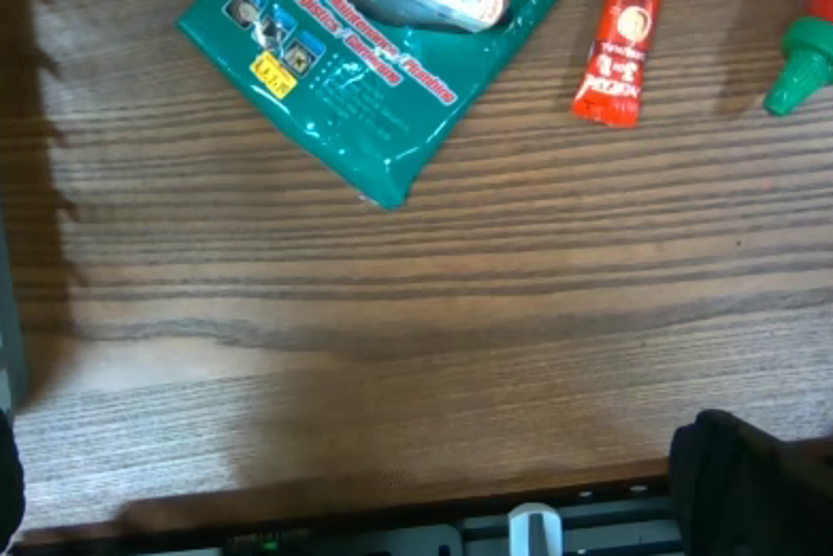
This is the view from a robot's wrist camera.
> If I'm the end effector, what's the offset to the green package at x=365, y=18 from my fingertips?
0.2 inches to the right / 0.2 inches up / 10.3 inches forward
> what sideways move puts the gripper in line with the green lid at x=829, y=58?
8.7 inches to the right
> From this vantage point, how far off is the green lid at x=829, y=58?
12.6 inches
